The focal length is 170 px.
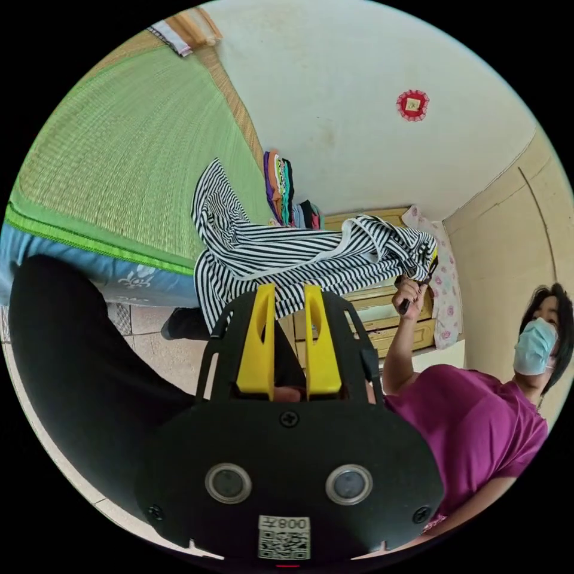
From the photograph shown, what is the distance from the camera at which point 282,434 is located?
0.139 feet

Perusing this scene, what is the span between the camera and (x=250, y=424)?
4.5cm

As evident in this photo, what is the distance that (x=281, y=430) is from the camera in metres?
0.044

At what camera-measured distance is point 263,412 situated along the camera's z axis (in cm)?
4.8

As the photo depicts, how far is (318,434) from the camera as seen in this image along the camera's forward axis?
42 mm

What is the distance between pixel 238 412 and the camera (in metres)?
0.048
